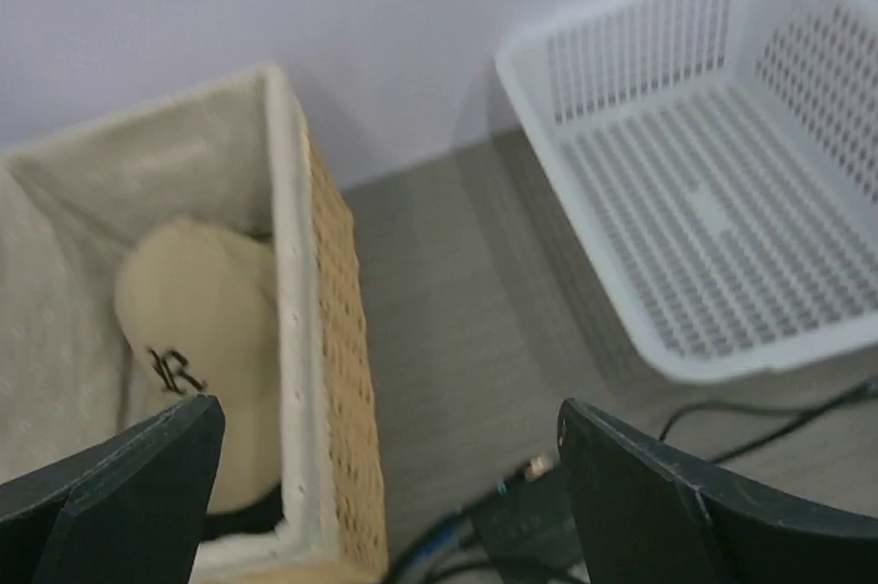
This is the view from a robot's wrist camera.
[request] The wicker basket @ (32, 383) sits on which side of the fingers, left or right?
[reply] From what I can see, left.
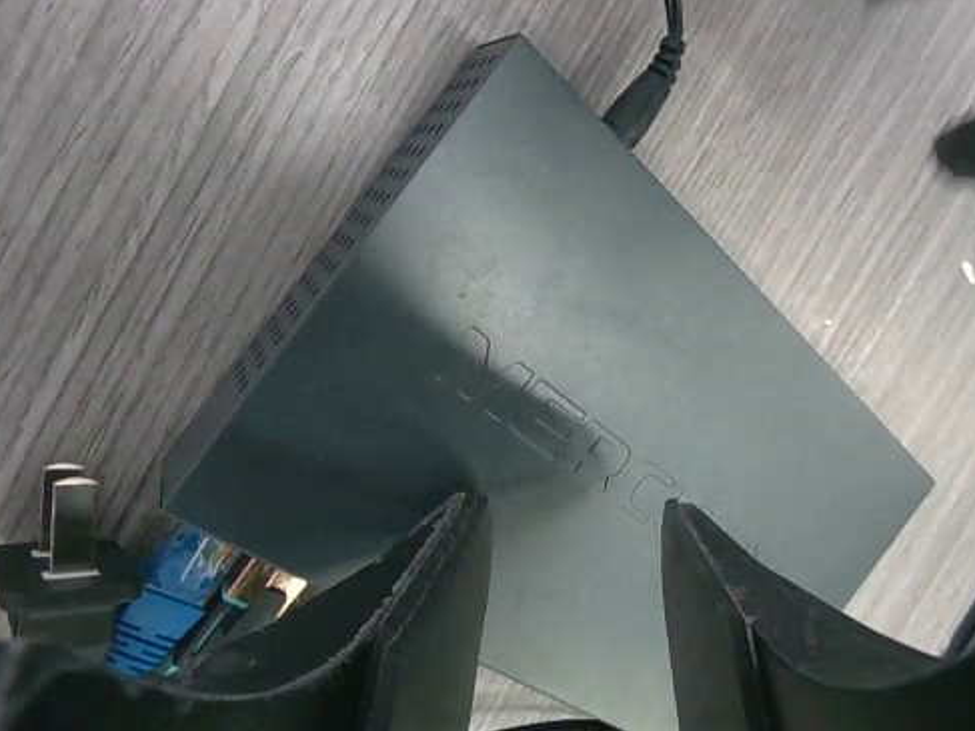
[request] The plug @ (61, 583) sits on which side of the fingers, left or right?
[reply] From what I can see, left.
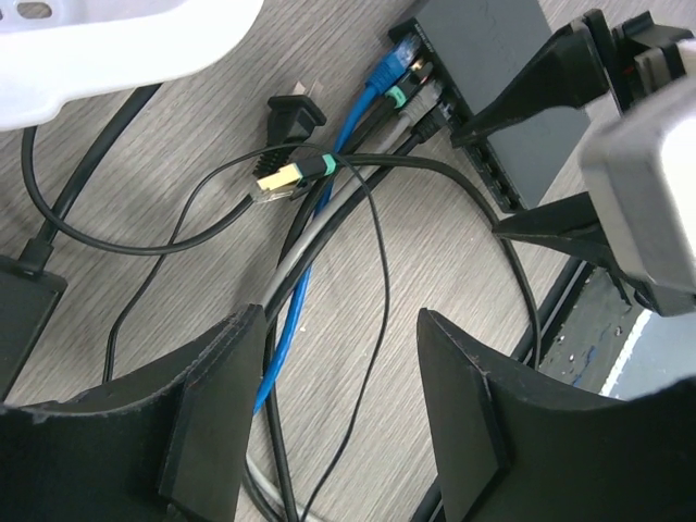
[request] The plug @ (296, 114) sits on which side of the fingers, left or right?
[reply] From what I can see, left.
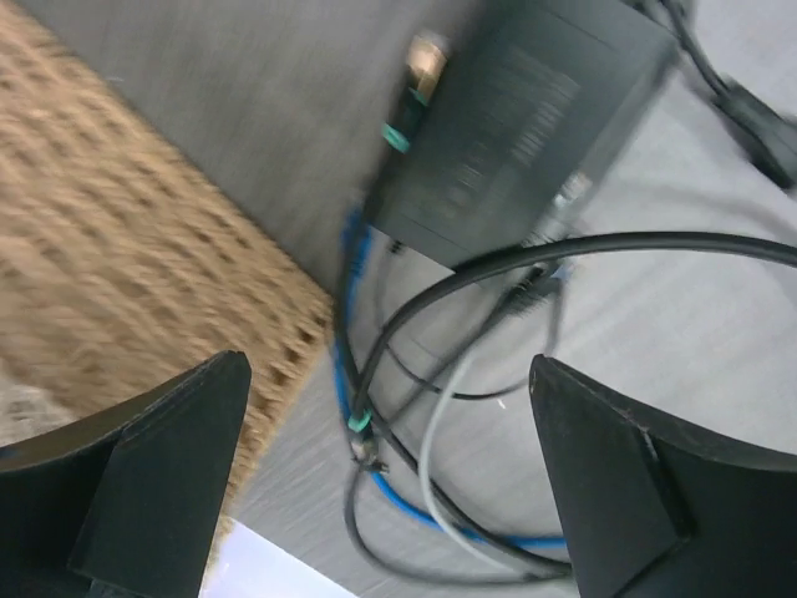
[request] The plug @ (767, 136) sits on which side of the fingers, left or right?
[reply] From what I can see, right.
